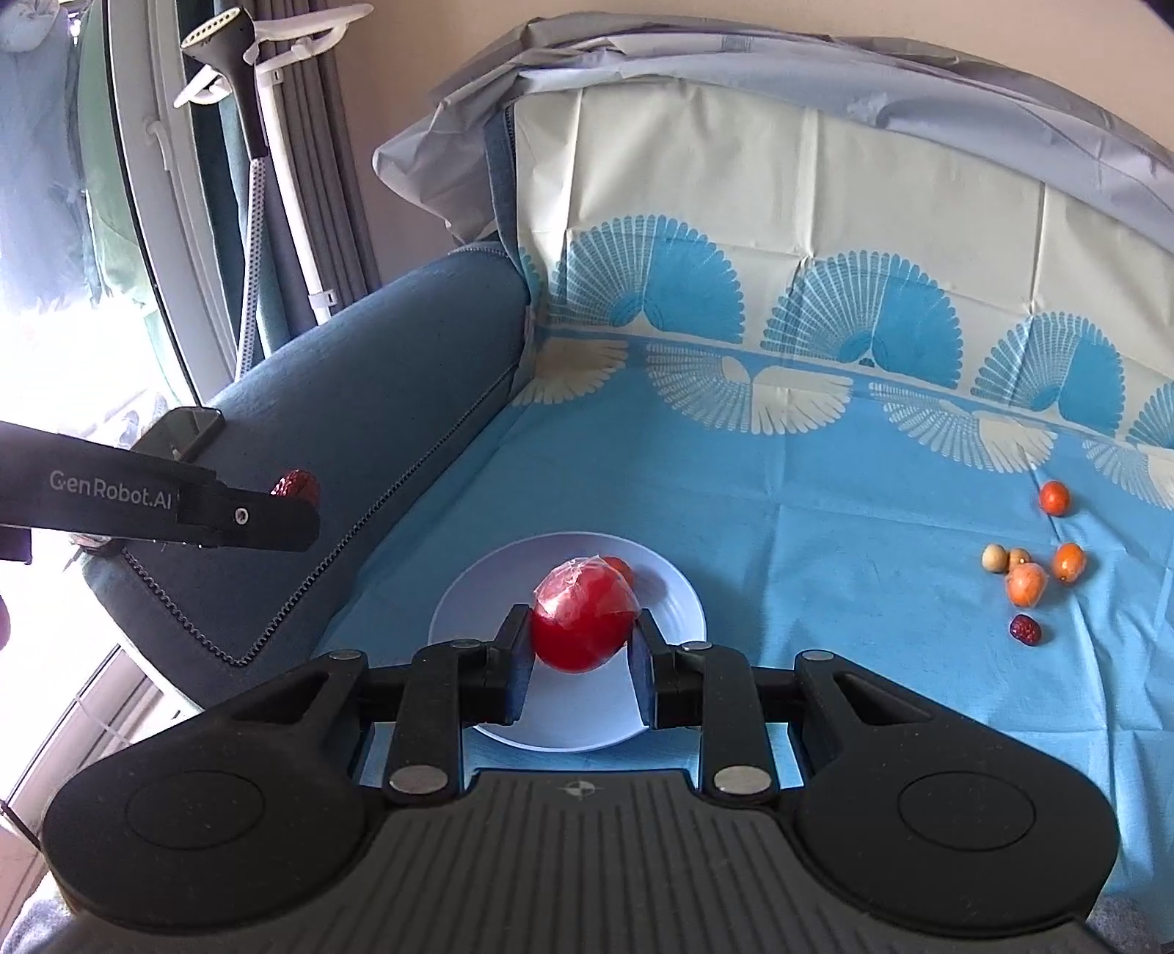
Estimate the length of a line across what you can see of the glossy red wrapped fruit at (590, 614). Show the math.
Physical size ≈ 2.6 cm
Endpoints: (531, 618), (639, 611)
Size in the image = √((639 − 531)² + (618 − 611)²) = 108 px
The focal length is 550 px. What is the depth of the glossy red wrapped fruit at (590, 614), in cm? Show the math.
Distance = focal length × physical size / size in the image = 550 × 2.6 / 108 = 13.2 cm
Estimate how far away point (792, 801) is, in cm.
5.4
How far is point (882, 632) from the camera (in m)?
0.365
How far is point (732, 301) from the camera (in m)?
0.641
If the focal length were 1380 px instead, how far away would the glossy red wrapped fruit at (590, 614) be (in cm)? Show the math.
Distance = focal length × physical size / size in the image = 1380 × 2.6 / 108 = 33.2 cm
